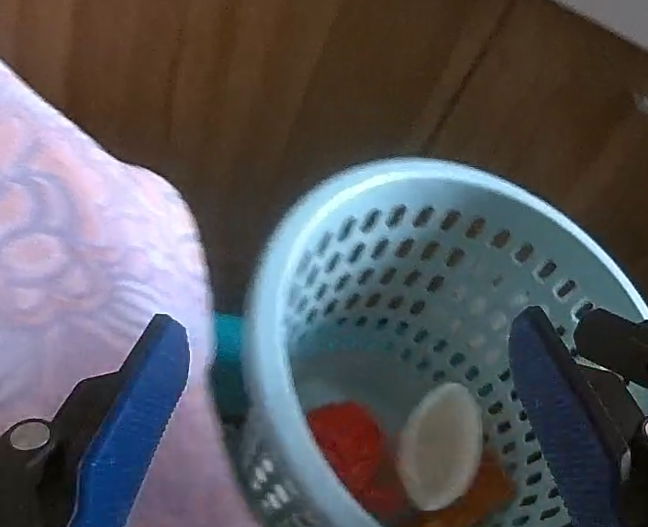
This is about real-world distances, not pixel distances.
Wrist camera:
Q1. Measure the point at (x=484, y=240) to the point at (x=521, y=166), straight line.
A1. 8.9cm

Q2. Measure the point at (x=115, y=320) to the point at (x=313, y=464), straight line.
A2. 9.5cm

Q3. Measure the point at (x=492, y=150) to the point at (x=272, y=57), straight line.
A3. 18.5cm

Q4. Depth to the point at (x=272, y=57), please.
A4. 36.7cm

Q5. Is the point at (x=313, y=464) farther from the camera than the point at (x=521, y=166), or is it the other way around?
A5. the point at (x=521, y=166)

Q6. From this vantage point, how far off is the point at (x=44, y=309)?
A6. 16.3cm

